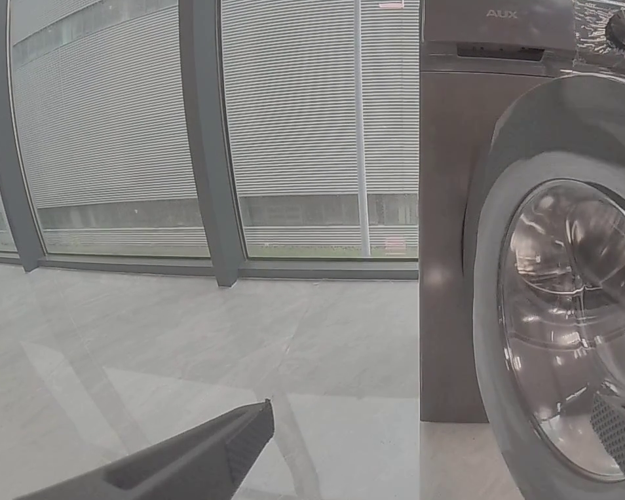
Q1. Point (359,59) is how far from the camera? I need it in m.
A1. 1.076

Q2. In the actual world, point (124,156) is how far from point (471,113)? I need it in m.
A2. 1.564

Q3. What's the camera's distance to point (471,113)? I need it in m.
A3. 0.403

Q4. Of the two, point (270,371) and point (124,156), which one is farther back?
A4. point (124,156)

Q5. Estimate the distance from the camera to point (310,135). I need it in m.
A5. 1.238

Q6. Which is further into the scene, point (351,38) or point (260,99)?
A6. point (260,99)

Q7. What's the length of the vector from point (270,371) to point (351,38)? I need it in m.
A7. 1.079

Q8. How much distance lies between point (260,99) and point (359,59), point to point? I need it in m.
A8. 0.395

